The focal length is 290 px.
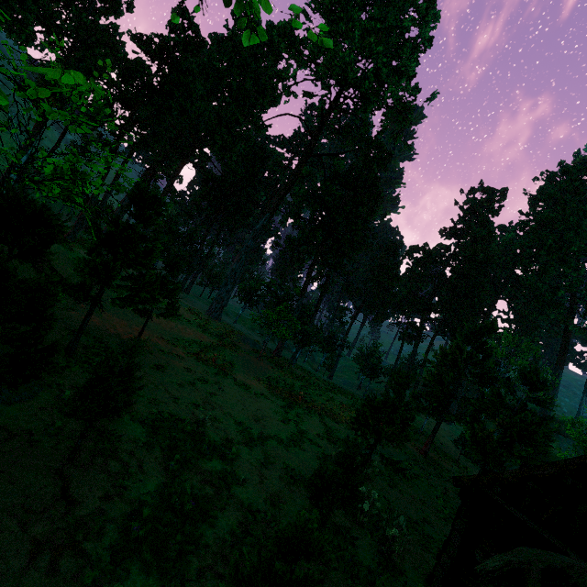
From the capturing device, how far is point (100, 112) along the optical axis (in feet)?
45.9

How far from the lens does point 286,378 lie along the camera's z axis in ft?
86.0

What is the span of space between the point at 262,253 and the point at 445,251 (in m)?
34.6

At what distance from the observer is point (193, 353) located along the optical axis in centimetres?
2239

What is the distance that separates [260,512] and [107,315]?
60.6 feet

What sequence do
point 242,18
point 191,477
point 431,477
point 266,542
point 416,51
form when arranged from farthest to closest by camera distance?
1. point 416,51
2. point 431,477
3. point 191,477
4. point 266,542
5. point 242,18

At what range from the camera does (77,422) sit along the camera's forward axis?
9.65 metres

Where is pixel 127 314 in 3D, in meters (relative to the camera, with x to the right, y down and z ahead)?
(-13.35, 1.65, 23.53)

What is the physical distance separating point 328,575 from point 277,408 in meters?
11.3

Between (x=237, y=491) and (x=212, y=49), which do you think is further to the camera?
(x=212, y=49)

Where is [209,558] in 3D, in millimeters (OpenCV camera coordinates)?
(-2065, 6512, 7223)

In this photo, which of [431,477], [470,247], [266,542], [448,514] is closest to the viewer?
[266,542]

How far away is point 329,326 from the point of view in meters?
71.8

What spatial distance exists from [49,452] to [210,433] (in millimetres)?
5987

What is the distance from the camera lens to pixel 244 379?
2245cm

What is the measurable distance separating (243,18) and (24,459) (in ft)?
38.2

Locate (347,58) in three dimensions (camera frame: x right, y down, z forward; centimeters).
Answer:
(487, -2135, 2664)

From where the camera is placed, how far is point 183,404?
1415 cm

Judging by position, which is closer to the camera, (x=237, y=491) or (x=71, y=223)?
(x=237, y=491)

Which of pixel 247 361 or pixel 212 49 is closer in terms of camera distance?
pixel 247 361

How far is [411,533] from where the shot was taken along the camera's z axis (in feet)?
40.9

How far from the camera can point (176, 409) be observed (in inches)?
528

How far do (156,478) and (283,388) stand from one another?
16.5 metres
